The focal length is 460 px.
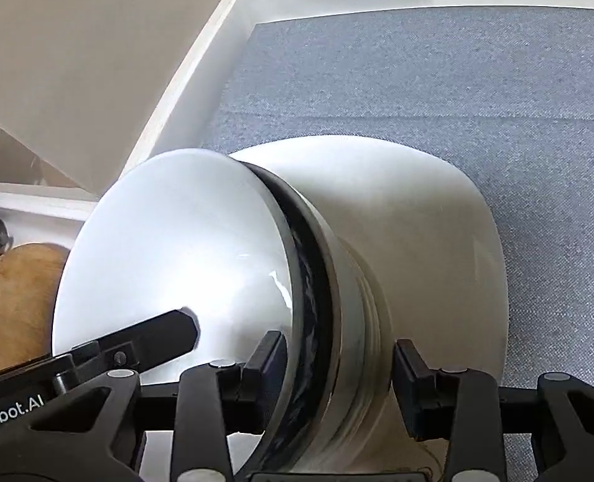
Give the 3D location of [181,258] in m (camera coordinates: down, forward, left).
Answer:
(0.006, 0.166, 0.042)

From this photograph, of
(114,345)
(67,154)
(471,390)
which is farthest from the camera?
(67,154)

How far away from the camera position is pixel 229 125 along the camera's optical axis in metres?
0.33

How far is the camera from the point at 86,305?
15.3 cm

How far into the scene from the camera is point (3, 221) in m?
0.45

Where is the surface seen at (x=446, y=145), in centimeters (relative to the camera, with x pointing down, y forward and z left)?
(-5.5, 25.1, -8.5)

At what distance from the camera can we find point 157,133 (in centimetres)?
30.6

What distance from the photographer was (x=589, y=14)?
0.773ft

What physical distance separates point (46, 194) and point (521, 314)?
1.095 feet

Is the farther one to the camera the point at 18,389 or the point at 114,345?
the point at 114,345

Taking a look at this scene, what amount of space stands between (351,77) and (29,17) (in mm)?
214

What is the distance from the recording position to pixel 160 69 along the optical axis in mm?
313

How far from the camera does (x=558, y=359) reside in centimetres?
18.2

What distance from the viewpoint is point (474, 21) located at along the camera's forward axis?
274mm

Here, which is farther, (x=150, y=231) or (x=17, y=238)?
(x=17, y=238)

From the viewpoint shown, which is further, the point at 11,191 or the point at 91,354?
the point at 11,191

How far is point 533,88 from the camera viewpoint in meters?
0.24

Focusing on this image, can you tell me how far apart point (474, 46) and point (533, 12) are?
0.05 meters

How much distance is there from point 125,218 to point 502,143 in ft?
0.65

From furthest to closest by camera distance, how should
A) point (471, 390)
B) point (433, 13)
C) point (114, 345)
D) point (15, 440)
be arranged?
point (433, 13) → point (114, 345) → point (471, 390) → point (15, 440)

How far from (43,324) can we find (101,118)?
0.17 meters

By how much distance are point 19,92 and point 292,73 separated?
189mm

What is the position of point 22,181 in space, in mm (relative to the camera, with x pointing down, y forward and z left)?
(-46, 321, 219)
